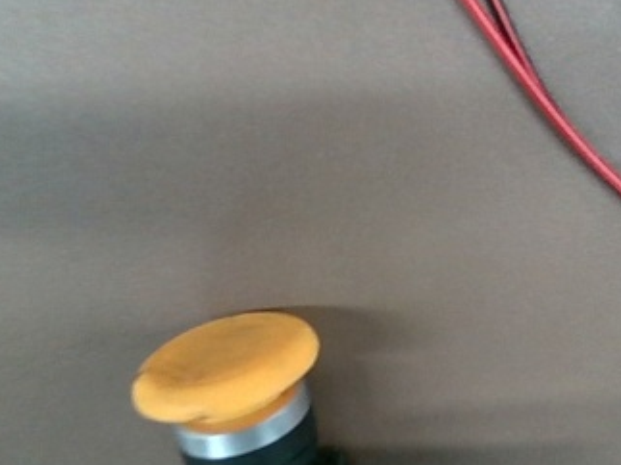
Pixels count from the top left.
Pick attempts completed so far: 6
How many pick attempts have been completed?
6 pick attempts

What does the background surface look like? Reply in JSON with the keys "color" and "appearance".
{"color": "grey-brown", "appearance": "plain and matte"}

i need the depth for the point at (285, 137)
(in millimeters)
160 mm.

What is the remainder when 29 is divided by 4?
The remainder is 1.

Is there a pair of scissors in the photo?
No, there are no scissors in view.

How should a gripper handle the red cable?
Grip it gently and avoid pulling hard or bending it sharply.

